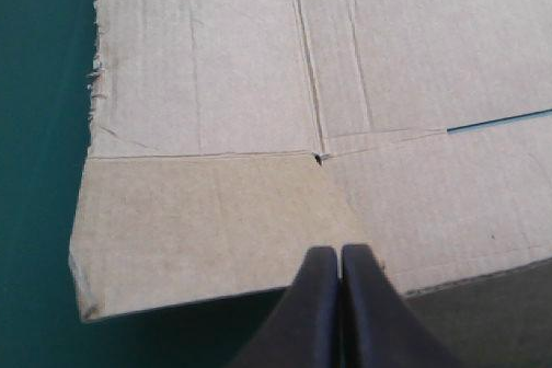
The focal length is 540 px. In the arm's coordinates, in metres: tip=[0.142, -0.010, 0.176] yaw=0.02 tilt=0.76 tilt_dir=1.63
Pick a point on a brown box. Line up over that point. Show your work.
Brown box: at (448, 29)
Going straight down, the gripper lands at: (350, 324)
Error right in the picture ≈ 0.053 m
Error up in the picture ≈ 0.137 m
Picture right, in the arm's axes = (cos(yaw), sin(yaw)) = (cos(0.02), sin(0.02)) = (1.000, 0.020)
Picture up, in the arm's axes = (-sin(yaw), cos(yaw)) = (-0.020, 1.000)
Move = error right · picture right + error up · picture up = 0.053 · (1.000, 0.020) + 0.137 · (-0.020, 1.000) = (0.050, 0.138) m
Goal = tip + move = (0.142, -0.010) + (0.050, 0.138) = (0.192, 0.128) m
Distance to move = √(0.050² + 0.138²) = 0.147 m
Lined up before the move (within 0.02 m)? 0.147 ≥ 0.02, so no
